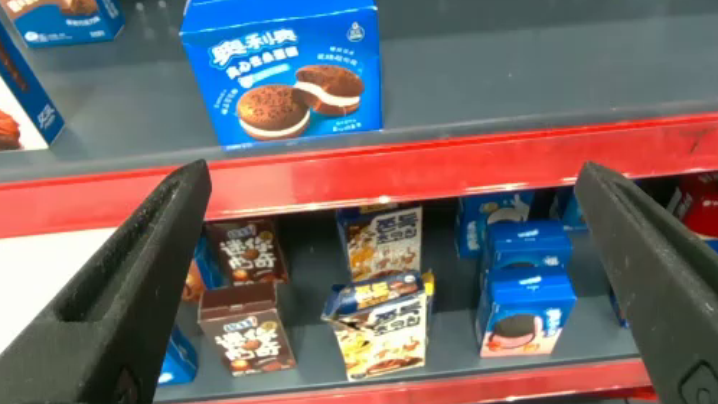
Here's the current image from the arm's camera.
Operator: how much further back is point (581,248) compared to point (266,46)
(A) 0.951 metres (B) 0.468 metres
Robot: B
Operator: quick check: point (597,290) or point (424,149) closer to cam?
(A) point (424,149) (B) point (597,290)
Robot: A
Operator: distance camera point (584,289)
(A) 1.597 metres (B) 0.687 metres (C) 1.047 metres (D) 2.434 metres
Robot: B
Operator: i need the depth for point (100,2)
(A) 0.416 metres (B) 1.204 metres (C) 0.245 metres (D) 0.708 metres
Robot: A
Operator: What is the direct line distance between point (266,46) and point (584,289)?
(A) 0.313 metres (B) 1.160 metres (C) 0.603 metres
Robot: C
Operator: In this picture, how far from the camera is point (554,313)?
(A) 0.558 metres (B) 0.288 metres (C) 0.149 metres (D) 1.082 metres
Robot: A
